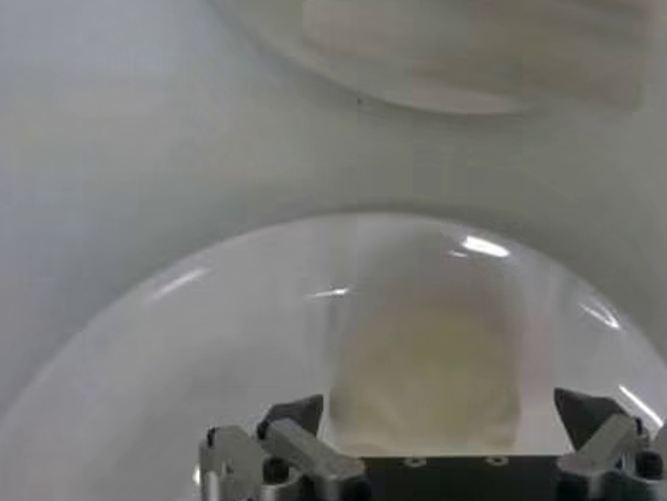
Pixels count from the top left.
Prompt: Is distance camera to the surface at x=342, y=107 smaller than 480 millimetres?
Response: yes

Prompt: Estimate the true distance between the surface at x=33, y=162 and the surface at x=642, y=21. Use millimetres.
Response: 279 millimetres

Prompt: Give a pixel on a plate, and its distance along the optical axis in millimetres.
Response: x=119, y=412, 222 millimetres

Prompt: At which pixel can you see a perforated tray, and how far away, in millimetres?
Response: The camera can't see the perforated tray from here.

